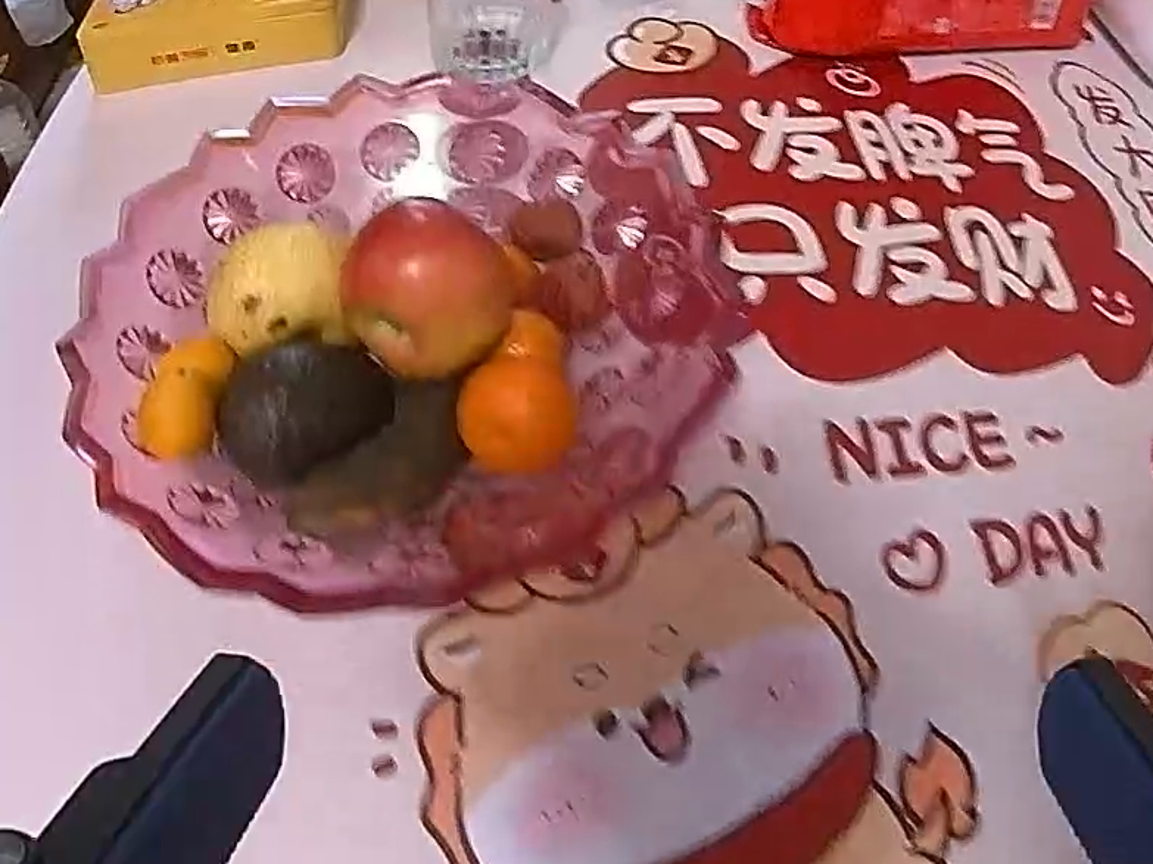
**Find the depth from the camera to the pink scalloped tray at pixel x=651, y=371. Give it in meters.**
0.360 m

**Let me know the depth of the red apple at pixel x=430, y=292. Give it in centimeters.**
31.9 cm

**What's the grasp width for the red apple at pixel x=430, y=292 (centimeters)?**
6.6 cm

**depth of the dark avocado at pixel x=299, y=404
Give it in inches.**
12.5 in

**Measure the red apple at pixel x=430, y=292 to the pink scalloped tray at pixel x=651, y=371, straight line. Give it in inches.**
3.7 in

